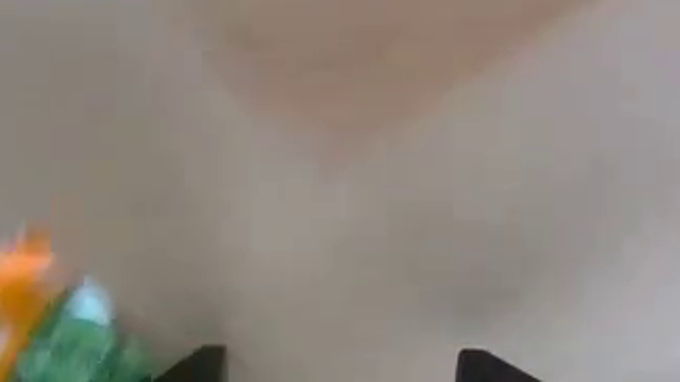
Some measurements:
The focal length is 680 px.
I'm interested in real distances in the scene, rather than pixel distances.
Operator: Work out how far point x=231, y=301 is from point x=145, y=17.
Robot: ~0.045 metres
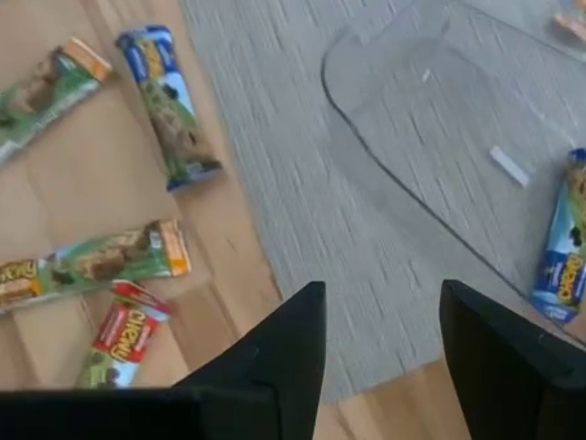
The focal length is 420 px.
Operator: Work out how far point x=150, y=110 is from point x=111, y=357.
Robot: ~0.169 metres
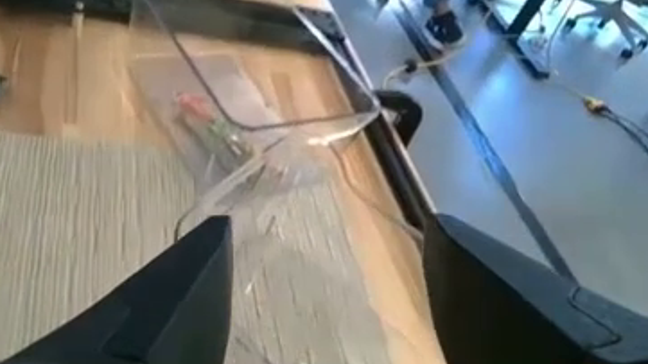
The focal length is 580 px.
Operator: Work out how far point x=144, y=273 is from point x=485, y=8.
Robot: ~3.714 metres
